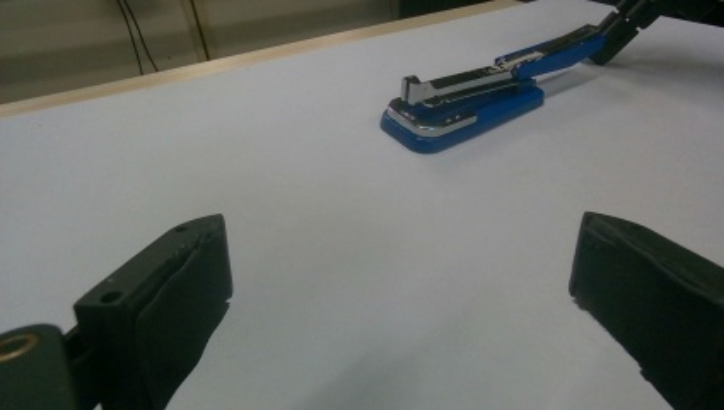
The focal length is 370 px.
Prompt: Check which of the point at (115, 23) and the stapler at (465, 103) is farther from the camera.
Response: point at (115, 23)

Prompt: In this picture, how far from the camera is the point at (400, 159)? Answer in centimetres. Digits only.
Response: 24.4

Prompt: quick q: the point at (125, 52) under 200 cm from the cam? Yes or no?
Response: Yes.

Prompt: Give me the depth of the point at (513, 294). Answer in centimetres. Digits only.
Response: 16.4

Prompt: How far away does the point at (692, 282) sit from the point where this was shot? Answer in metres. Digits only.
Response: 0.063

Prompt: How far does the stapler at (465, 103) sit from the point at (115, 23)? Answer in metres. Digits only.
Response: 1.272

